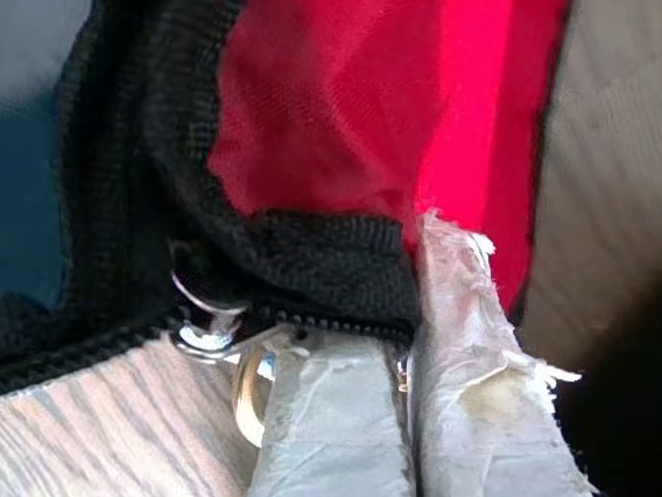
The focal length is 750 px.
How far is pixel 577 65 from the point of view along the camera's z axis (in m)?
0.317

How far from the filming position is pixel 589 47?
1.034 feet

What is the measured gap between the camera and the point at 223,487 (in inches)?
12.30

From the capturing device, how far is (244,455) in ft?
1.024

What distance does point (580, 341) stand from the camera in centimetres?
35.7

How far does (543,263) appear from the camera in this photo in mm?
341
